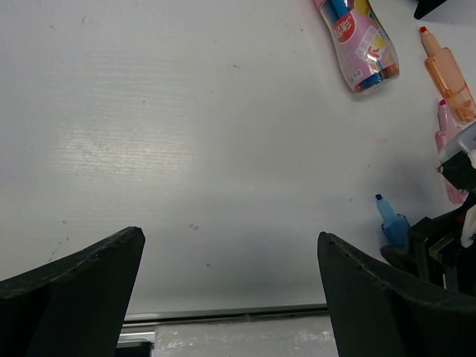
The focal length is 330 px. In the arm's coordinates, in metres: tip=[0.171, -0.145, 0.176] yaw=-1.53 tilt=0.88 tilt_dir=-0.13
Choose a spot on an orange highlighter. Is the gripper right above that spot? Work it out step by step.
Orange highlighter: pixel (442, 66)
Going straight down, the gripper lands at: (201, 214)
Offset right in the image ≈ 0.250 m
Offset up in the image ≈ 0.156 m
Image right, in the arm's axes = (cos(yaw), sin(yaw)) = (cos(-1.53), sin(-1.53)) = (0.041, -0.999)
Image up, in the arm's axes = (-sin(yaw), cos(yaw)) = (0.999, 0.041)
Move = offset right × image right + offset up × image up = 0.250 × (0.041, -0.999) + 0.156 × (0.999, 0.041) = (0.166, -0.243) m
Target = tip + move = (0.171, -0.145) + (0.166, -0.243) = (0.337, -0.388) m
Distance to move = √(0.166² + (-0.243)²) = 0.294 m
Lined up (within 0.02 m)? 0.294 ≥ 0.02, so no
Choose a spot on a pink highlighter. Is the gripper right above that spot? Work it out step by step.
Pink highlighter: pixel (449, 128)
Going straight down, the gripper lands at: (201, 214)
Offset right in the image ≈ 0.264 m
Offset up in the image ≈ 0.092 m
Image right, in the arm's axes = (cos(yaw), sin(yaw)) = (cos(-1.53), sin(-1.53)) = (0.041, -0.999)
Image up, in the arm's axes = (-sin(yaw), cos(yaw)) = (0.999, 0.041)
Move = offset right × image right + offset up × image up = 0.264 × (0.041, -0.999) + 0.092 × (0.999, 0.041) = (0.103, -0.260) m
Target = tip + move = (0.171, -0.145) + (0.103, -0.260) = (0.274, -0.405) m
Distance to move = √(0.103² + (-0.260)²) = 0.280 m
Lined up (within 0.02 m)? 0.280 ≥ 0.02, so no
